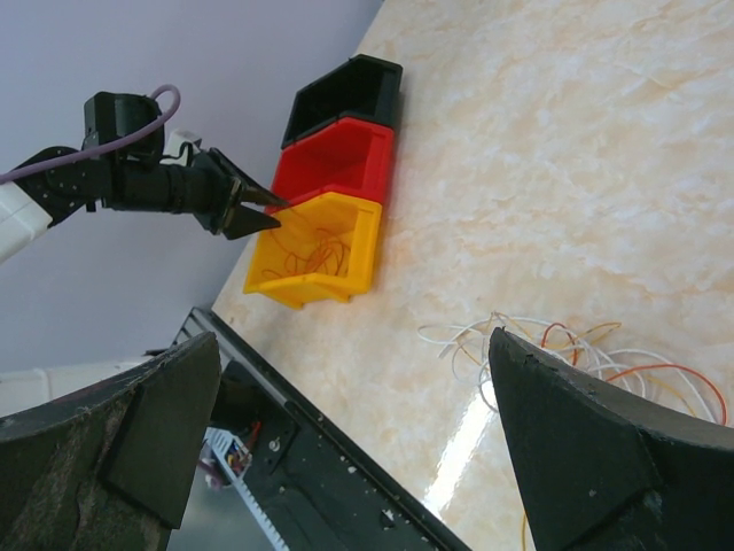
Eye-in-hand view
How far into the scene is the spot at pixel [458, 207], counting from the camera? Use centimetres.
52 cm
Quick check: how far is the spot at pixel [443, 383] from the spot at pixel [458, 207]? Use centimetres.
21 cm
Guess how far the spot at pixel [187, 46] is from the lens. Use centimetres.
71 cm
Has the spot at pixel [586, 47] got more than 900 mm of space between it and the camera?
No
